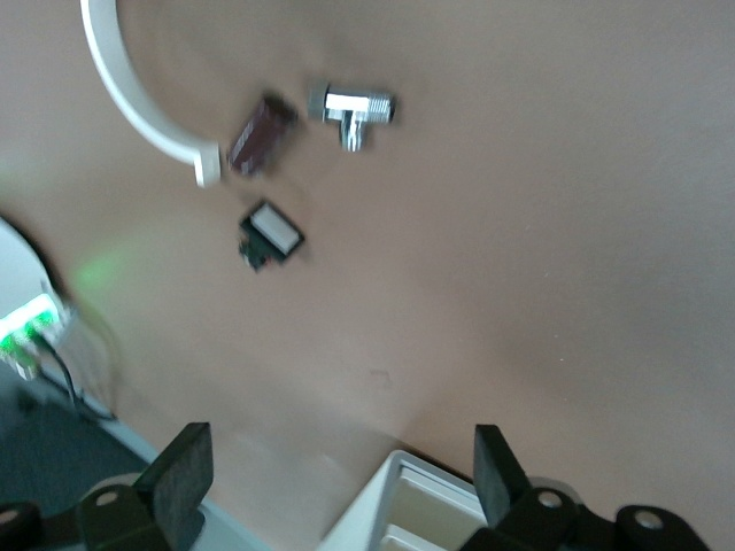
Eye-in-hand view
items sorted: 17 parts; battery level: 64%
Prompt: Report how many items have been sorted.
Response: 17 parts

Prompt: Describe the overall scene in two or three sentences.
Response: A smooth brownish-grey surface holds a few small items near the top, including a shiny metal fitting, a dark reddish-brown cylinder and a small dark electronic part, beside a curved white piece. A device with glowing green lights and a black cable is at the left edge. Black gripper fingers reach in from the bottom, near a white tray or container.

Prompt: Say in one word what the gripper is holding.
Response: Nothing

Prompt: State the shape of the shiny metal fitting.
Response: Like a letter T

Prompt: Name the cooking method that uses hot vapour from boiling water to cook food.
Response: Steaming

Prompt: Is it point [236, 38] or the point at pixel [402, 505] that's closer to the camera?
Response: point [236, 38]

